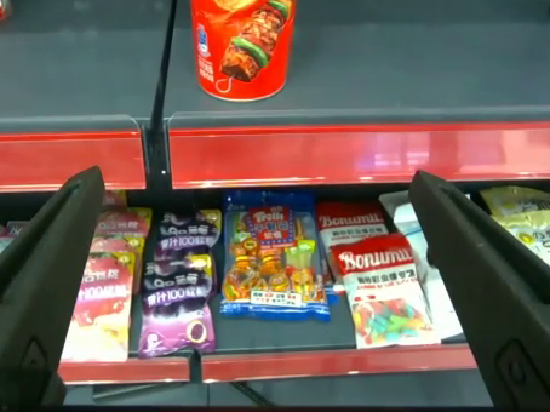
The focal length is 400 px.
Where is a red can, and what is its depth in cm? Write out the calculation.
Pixel: (240, 30)
Edges: (195, 38), (290, 38)
Span in pixels = 290 - 195 = 95 px
Actual span ≈ 5.3 cm
Distance from the camera = focal length * actual span / span in pixels = 400 * 5.3 / 95 = 22.3 cm
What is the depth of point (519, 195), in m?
0.662
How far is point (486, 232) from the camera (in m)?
0.096
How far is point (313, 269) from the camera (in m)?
0.573
